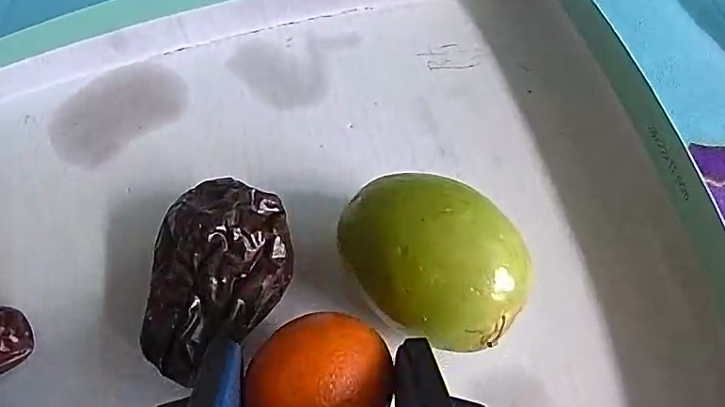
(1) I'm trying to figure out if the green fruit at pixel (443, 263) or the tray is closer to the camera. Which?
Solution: The green fruit
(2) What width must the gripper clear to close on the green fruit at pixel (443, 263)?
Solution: About 4.8 cm
